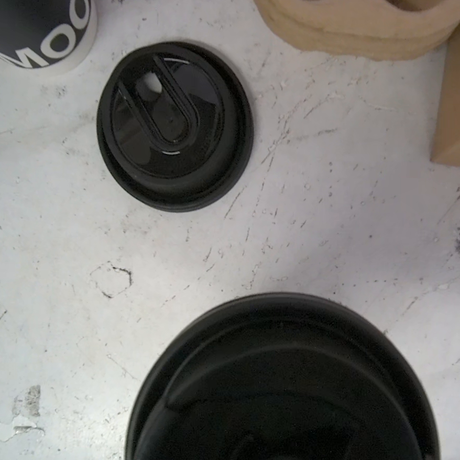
In this photo, the way the brown cup carrier must go, left or right, to reach the black lid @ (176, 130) is left.
The brown cup carrier is the target; the vertical direction the black lid needs to travel in the image is up.
